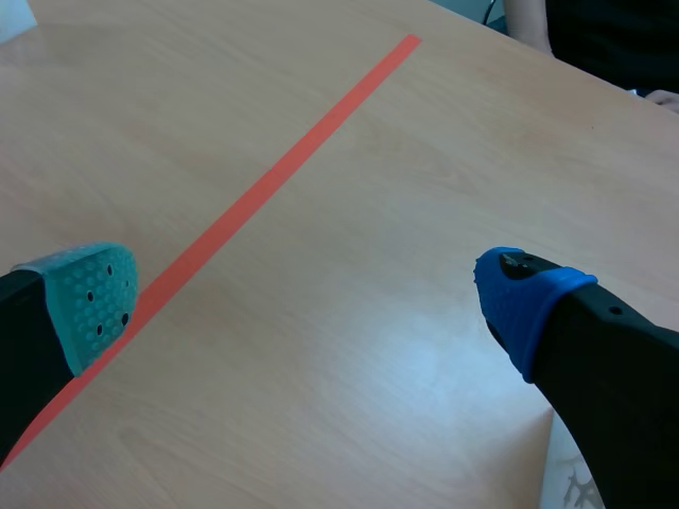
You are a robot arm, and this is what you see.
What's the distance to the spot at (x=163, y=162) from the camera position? The range from the camera to the spot at (x=163, y=162) is 371 millimetres.
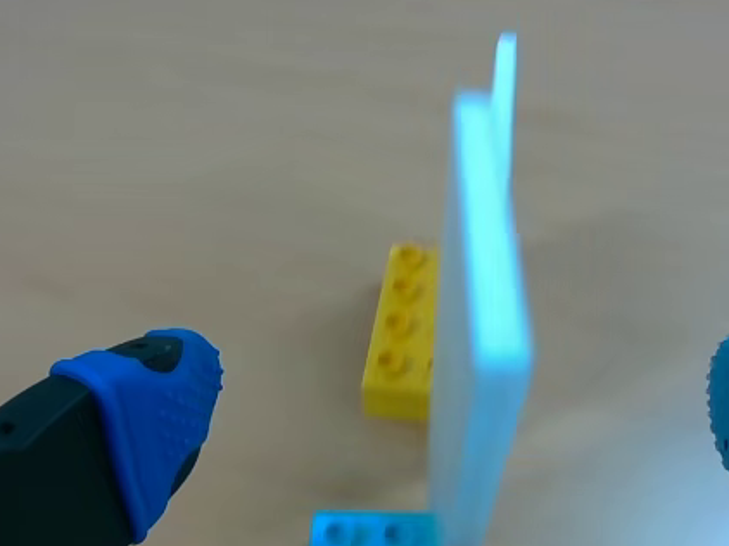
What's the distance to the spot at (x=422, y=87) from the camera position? The range from the camera to the spot at (x=422, y=87) is 366 millimetres.
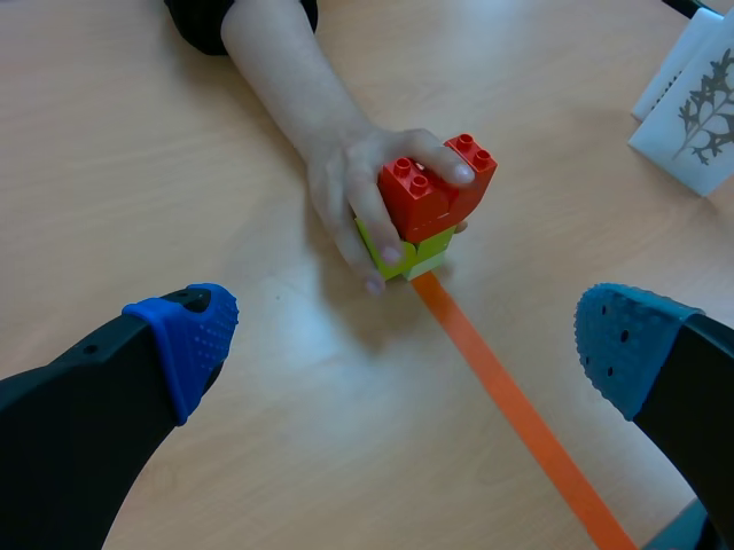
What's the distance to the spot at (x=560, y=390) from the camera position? The range from the camera to the spot at (x=560, y=390) is 300 millimetres.
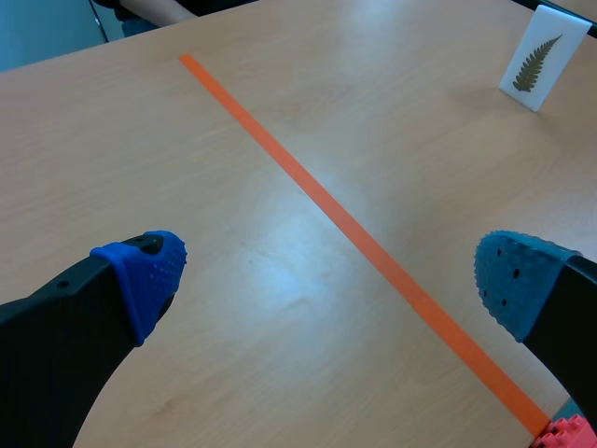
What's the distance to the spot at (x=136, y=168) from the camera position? The range from the camera to the spot at (x=136, y=168) is 396 millimetres.
